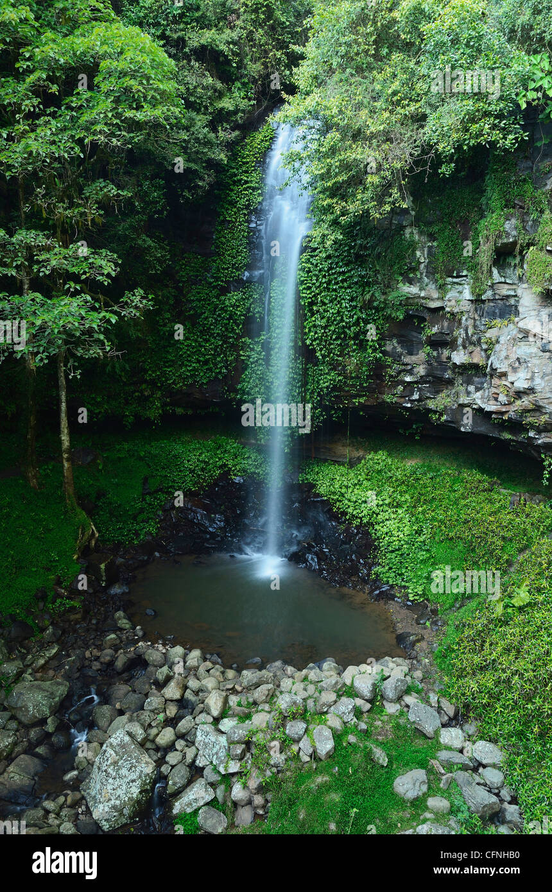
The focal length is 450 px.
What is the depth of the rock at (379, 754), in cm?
568.8
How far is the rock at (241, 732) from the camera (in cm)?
598.8
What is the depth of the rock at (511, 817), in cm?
505.9
